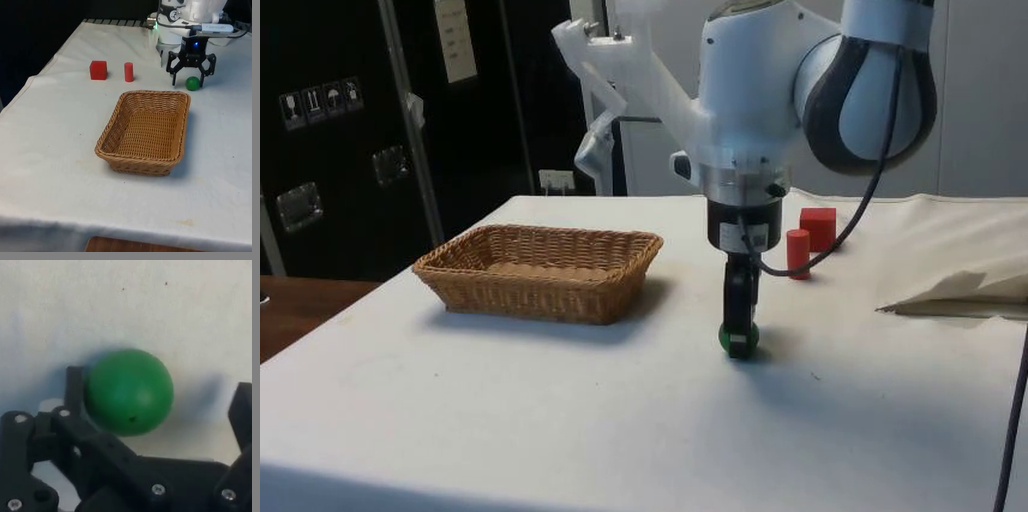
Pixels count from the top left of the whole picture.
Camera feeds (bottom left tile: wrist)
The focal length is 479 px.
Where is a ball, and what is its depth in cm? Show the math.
Position in the image: (129, 391)
Edges: (127, 348), (130, 435)
Span in pixels = √((130 − 127)² + (435 − 348)²) = 87 px
True span ≈ 4.2 cm
Distance from the camera = focal length × true span ÷ span in pixels = 479 × 4.2 ÷ 87 = 23.1 cm
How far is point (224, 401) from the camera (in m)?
0.273
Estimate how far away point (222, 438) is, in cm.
28.9
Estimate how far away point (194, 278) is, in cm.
22.8
